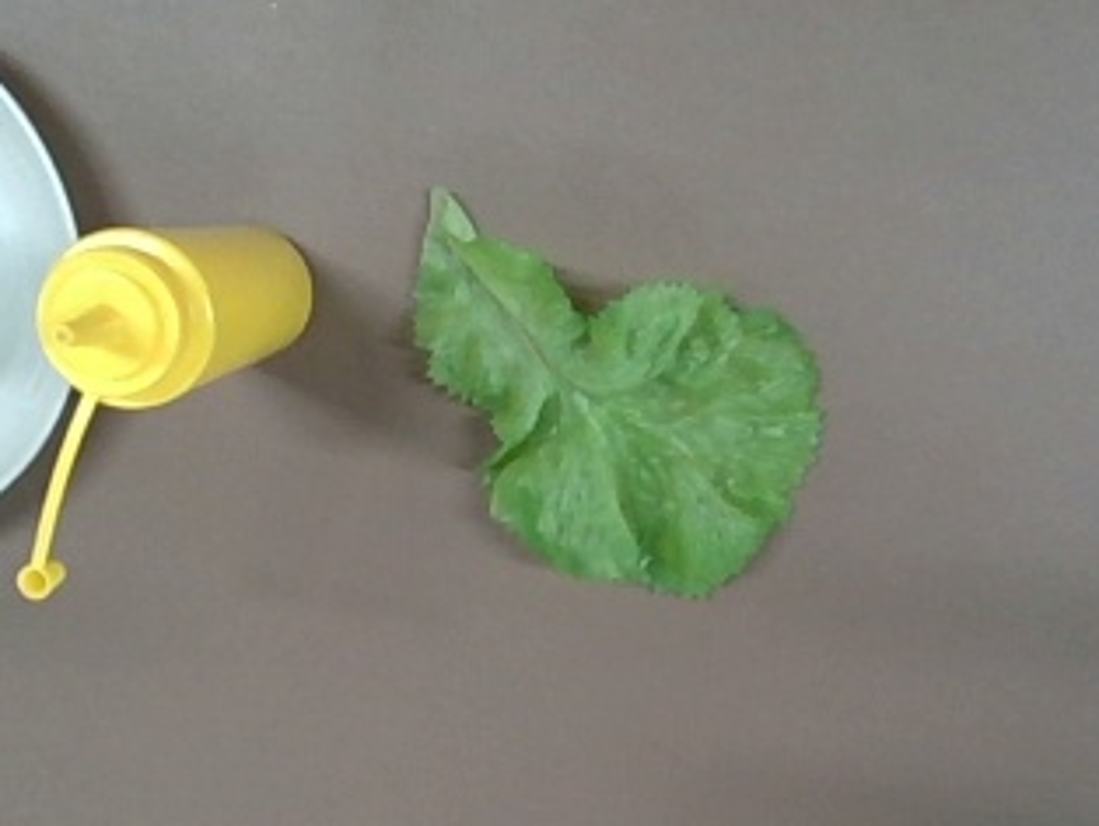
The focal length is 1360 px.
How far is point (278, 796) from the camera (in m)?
0.55
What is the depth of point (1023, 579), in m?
0.50
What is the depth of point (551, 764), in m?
0.54
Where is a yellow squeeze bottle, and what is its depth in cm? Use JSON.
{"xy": [152, 313], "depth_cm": 34.7}
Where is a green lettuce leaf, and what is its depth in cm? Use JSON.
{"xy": [656, 418], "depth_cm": 48.8}
